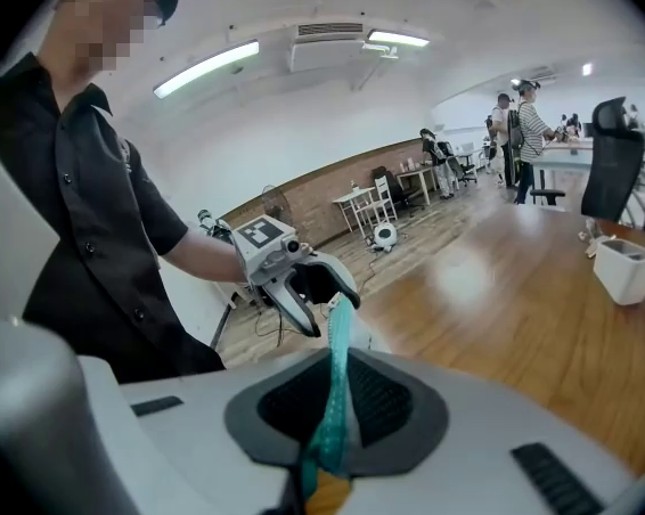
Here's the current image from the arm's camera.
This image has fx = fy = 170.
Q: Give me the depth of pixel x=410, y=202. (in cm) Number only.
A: 340.8
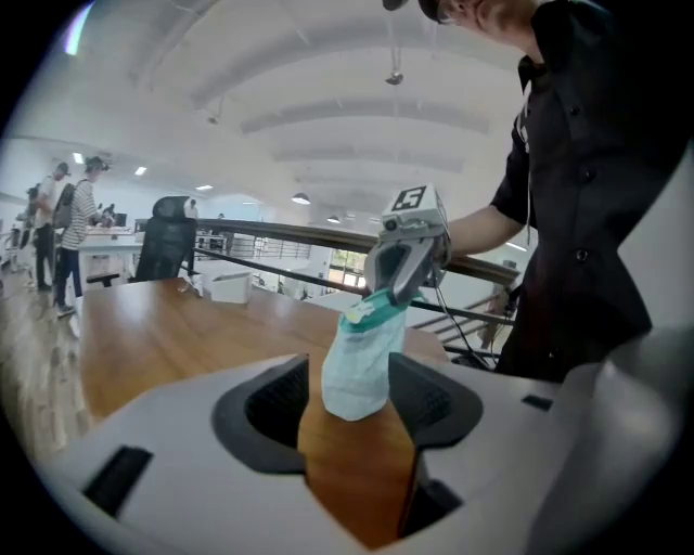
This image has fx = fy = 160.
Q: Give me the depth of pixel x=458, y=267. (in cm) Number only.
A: 59.1
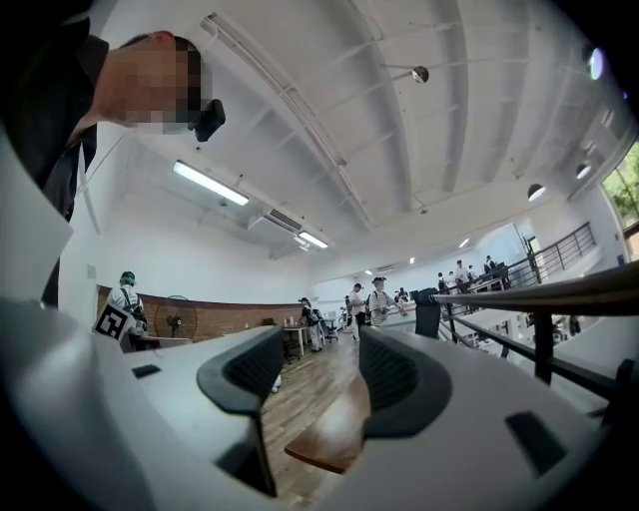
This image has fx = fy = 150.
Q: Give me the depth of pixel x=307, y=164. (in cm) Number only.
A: 246.1
